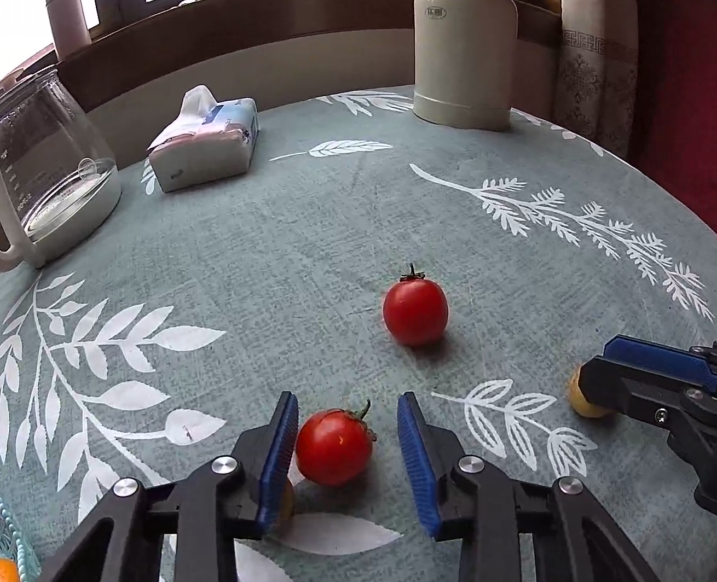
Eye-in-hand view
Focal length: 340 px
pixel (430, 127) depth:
34.0 cm
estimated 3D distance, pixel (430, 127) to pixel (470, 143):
6.0 cm
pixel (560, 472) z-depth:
10.1 cm
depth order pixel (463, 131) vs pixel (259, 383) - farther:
pixel (463, 131)
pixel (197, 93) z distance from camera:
30.3 cm
